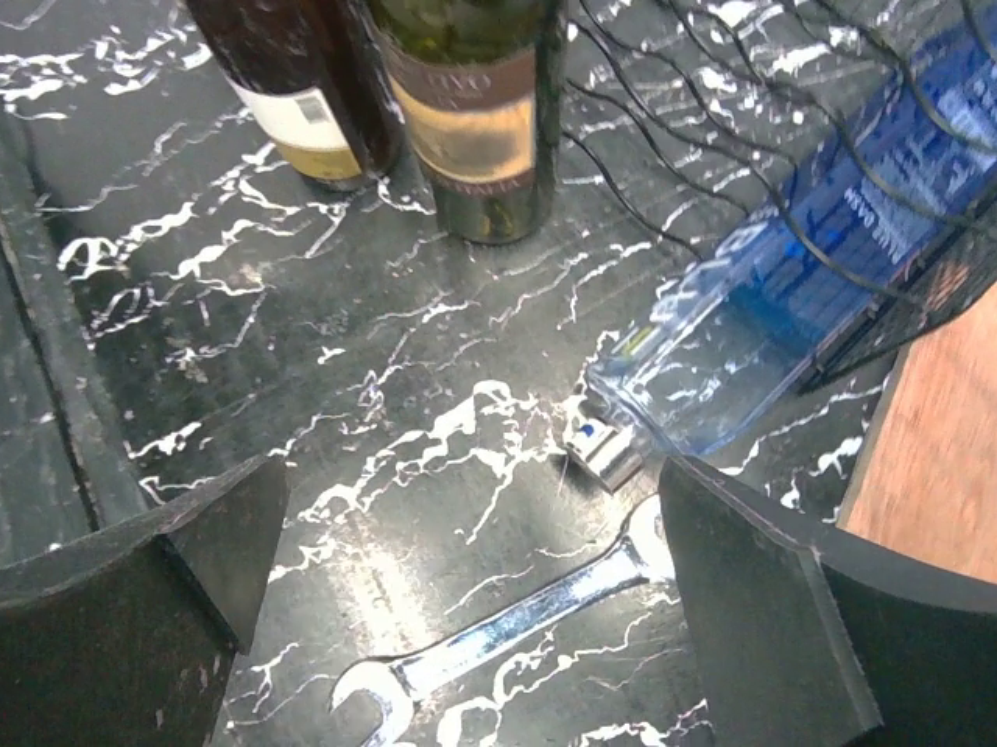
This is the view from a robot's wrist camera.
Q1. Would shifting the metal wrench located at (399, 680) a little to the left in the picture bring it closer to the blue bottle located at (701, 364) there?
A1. no

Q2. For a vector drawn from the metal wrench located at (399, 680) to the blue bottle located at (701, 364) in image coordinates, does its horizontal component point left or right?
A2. right

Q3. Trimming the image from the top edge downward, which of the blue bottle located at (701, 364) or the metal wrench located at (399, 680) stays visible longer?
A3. the metal wrench

